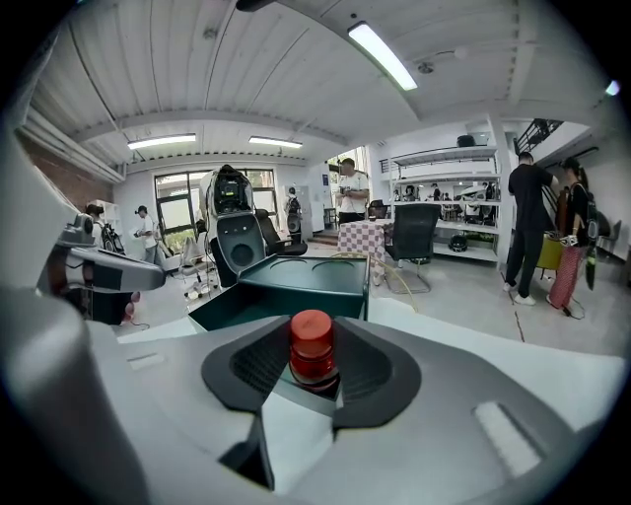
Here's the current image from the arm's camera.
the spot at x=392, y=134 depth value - 2.71 metres
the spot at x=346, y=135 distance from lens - 3.32 metres
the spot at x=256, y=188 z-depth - 4.50 metres
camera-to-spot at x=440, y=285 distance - 1.55 metres
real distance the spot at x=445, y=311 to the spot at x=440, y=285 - 0.53 metres
